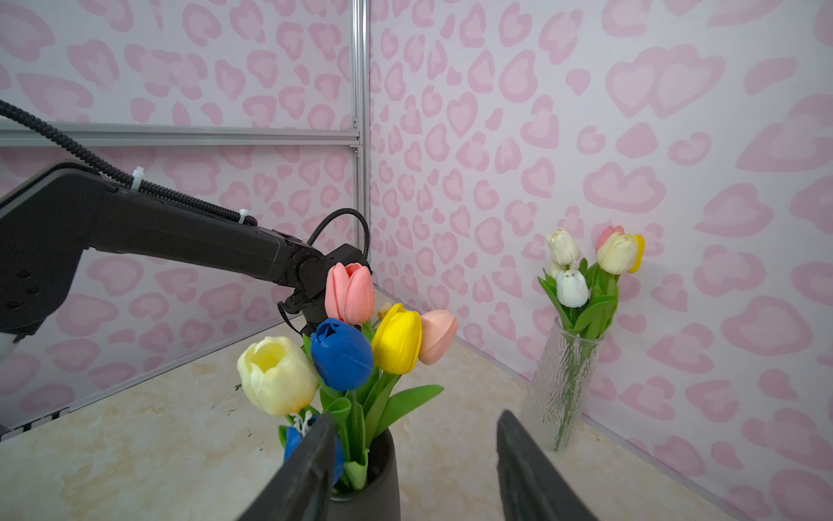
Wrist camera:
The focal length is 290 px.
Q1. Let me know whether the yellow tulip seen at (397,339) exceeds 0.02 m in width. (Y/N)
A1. Y

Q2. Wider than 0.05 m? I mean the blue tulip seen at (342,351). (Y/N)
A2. N

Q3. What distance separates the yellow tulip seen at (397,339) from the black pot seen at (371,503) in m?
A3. In the real scene, the yellow tulip seen at (397,339) and the black pot seen at (371,503) are separated by 0.112 m, point to point.

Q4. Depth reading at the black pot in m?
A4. The black pot appears at a camera distance of 0.206 m.

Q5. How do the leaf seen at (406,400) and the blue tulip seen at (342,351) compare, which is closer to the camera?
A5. In this photo, of the leaf seen at (406,400) and the blue tulip seen at (342,351), the one closer to the camera is the blue tulip.

